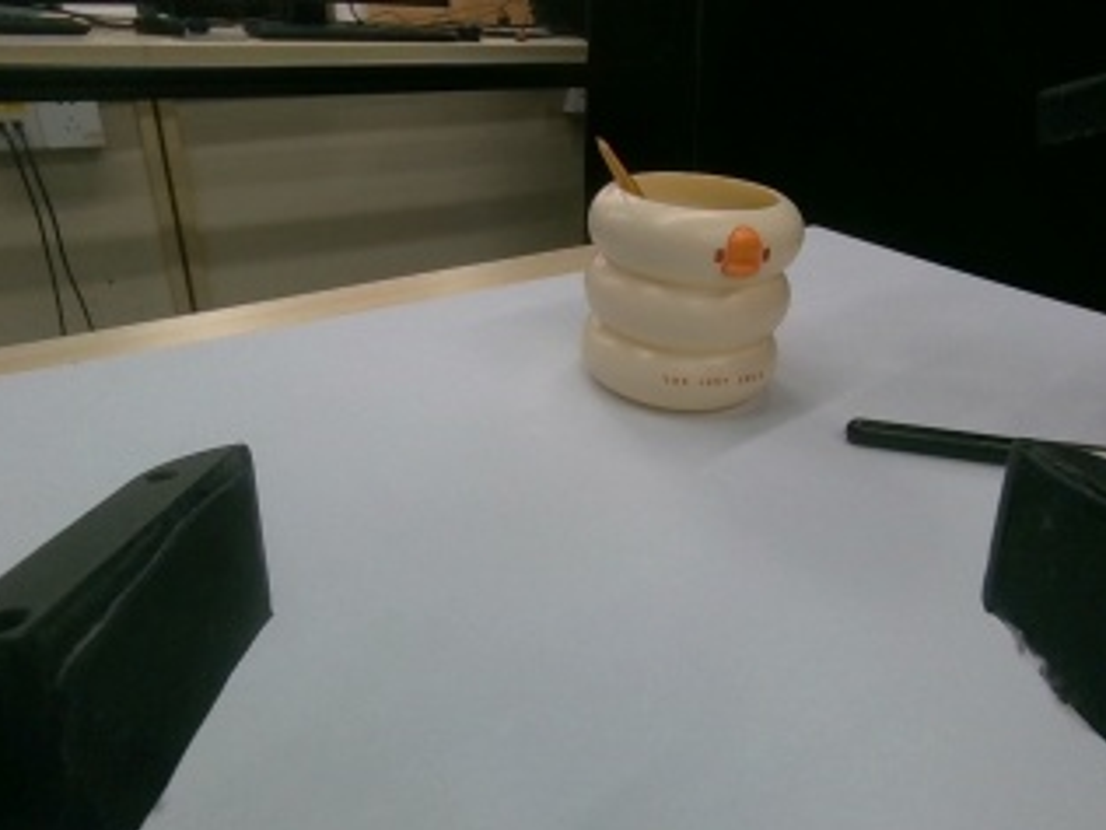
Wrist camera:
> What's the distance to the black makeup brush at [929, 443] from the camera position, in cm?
35 centimeters
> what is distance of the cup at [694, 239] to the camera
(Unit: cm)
33 centimeters
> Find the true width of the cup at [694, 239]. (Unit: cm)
10 centimeters
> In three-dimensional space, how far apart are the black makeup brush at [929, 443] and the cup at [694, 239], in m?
0.14 meters
